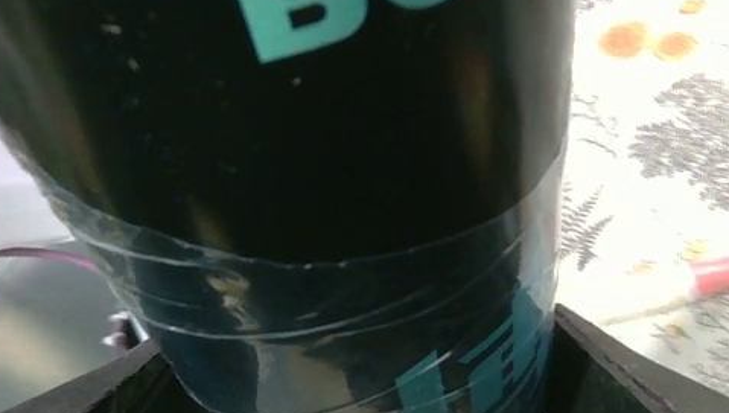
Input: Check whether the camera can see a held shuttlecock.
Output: No
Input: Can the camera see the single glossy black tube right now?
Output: Yes
